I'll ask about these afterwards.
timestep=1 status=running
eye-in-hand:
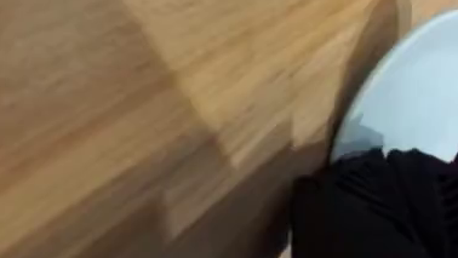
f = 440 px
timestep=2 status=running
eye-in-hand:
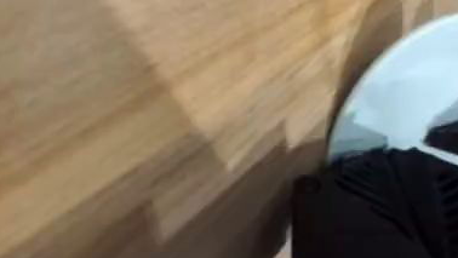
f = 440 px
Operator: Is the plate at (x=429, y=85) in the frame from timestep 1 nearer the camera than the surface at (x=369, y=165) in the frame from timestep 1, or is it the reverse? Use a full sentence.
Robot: Of the plate at (x=429, y=85) in the frame from timestep 1 and the surface at (x=369, y=165) in the frame from timestep 1, the shallower in depth is the surface at (x=369, y=165) in the frame from timestep 1.
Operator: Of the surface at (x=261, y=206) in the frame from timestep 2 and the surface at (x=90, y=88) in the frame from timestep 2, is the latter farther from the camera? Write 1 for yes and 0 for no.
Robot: 0
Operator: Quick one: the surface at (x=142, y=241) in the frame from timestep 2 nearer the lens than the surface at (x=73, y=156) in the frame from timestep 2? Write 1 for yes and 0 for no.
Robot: 0
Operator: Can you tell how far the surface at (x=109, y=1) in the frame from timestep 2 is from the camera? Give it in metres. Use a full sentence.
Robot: The z-distance from the camera to the surface at (x=109, y=1) in the frame from timestep 2 is 0.073 metres.
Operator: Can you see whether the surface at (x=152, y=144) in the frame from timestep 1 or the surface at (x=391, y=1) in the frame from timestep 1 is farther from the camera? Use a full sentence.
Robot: Of the two, the surface at (x=152, y=144) in the frame from timestep 1 and the surface at (x=391, y=1) in the frame from timestep 1, the farther is the surface at (x=391, y=1) in the frame from timestep 1.
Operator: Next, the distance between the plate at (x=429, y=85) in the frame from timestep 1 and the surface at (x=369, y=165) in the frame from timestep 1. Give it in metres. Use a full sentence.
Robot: From the plate at (x=429, y=85) in the frame from timestep 1 to the surface at (x=369, y=165) in the frame from timestep 1 it is 0.058 metres.
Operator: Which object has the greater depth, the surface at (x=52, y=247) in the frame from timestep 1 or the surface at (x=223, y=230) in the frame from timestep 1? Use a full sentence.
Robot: Seen from the camera, of the surface at (x=52, y=247) in the frame from timestep 1 and the surface at (x=223, y=230) in the frame from timestep 1 the further one is the surface at (x=223, y=230) in the frame from timestep 1.
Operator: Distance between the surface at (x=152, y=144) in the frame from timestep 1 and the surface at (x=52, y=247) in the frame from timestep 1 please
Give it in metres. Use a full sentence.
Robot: Going straight from the surface at (x=152, y=144) in the frame from timestep 1 to the surface at (x=52, y=247) in the frame from timestep 1 covers 0.024 metres.
